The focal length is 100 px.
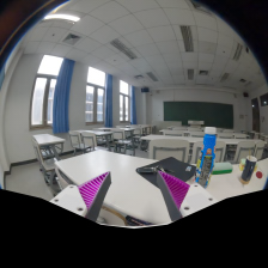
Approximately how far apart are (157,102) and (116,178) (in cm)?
687.4

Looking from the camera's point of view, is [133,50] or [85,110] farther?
[85,110]

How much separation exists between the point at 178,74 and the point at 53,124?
538.9 centimetres

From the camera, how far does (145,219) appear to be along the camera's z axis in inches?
7.57

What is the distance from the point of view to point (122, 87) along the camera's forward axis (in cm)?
545.3

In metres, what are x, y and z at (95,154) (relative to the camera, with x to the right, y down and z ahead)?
(-0.284, 0.155, 0.716)

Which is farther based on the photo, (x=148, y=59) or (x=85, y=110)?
(x=85, y=110)

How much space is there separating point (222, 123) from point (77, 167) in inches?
298.95

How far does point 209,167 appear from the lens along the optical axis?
0.856ft

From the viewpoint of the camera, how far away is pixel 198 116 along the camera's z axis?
567.0 cm

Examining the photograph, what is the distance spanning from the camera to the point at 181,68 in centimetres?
341.4

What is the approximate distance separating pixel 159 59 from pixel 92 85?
9.061 feet

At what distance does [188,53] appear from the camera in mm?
2184

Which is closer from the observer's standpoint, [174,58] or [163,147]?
[163,147]

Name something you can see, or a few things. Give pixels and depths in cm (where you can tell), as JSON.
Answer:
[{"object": "windows", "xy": [90, 100]}, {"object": "bottle", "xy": [209, 153], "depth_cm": 26.3}, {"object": "distant blackboard", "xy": [198, 111], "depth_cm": 562.6}]

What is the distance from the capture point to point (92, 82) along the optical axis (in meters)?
3.658

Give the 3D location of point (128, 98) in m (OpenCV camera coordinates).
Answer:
(-0.332, -2.096, 6.055)

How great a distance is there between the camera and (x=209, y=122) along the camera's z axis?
5.353 meters
